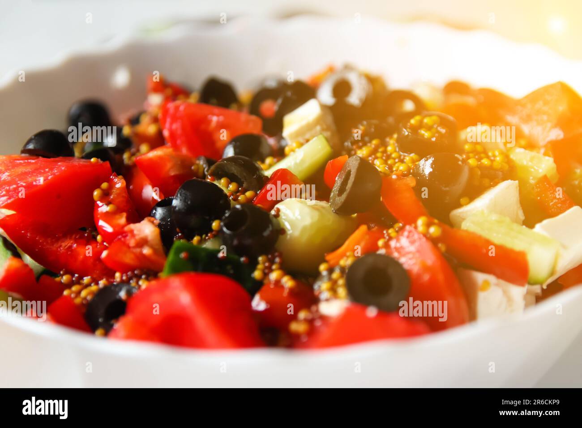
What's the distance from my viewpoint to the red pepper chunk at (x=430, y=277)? 8.6 in
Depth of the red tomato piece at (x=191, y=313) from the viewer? 8.1 in
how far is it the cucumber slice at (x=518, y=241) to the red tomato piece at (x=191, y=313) 3.8 in
